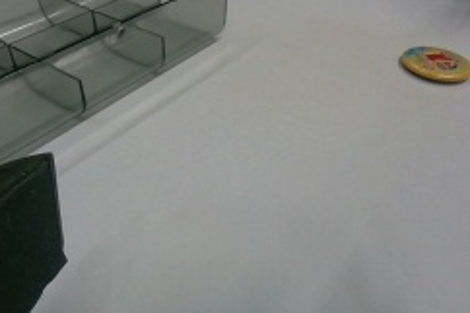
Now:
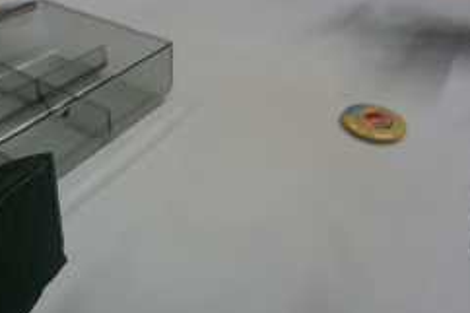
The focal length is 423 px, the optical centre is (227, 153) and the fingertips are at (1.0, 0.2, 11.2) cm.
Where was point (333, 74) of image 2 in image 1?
[394, 19]
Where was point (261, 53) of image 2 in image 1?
out of view
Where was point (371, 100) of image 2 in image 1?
[435, 44]
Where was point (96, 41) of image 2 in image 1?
out of view
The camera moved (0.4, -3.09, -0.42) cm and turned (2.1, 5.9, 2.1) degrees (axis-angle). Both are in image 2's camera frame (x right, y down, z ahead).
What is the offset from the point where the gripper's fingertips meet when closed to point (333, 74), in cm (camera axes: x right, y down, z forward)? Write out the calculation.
In image 1: (394, 19)
Lens distortion: small
Without the rotation = (394, 19) rotated by (-2.1, -5.9, -2.1) degrees = (340, 35)
Parallax in y = 35 - 74 = -39 px
Pixels from centre = 35 - 153 = -118 px
Depth = (focal length × move down - pixels from centre × move ahead) / parallax = (423 × (-3.09) - (-118) × (-0.42)) / (-39) = (-1307.07 - 49.56) / (-39) = -1356.63 / (-39) = 34.8 cm
Right of the camera = (x - centre x) × depth / focal length = (333 - 227) × 34.8 / 423 = 8.7 cm
Down from the camera = (y - centre y) × depth / focal length = (74 - 153) × 34.8 / 423 = -6.5 cm
Offset = (right, down, depth) - fingertips = (8.7, -6.5, 34.8) - (1.0, 0.2, 11.2) = (7.7, -6.7, 23.6) cm
Between the fingers? no
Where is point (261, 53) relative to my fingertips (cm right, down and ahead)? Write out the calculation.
In image 1: out of view, so can't triangulate
Depth by eye ≈ 36.5 cm
Right of the camera = (x - centre x) × depth / focal length = (261 - 227) × 36.5 / 423 = 2.9 cm
Down from the camera = (y - centre y) × depth / focal length = (53 - 153) × 36.5 / 423 = -8.6 cm
Offset = (right, down, depth) - fingertips = (2.9, -8.6, 36.5) - (1.0, 0.2, 11.2) = (1.9, -8.8, 25.3) cm
Between the fingers? no
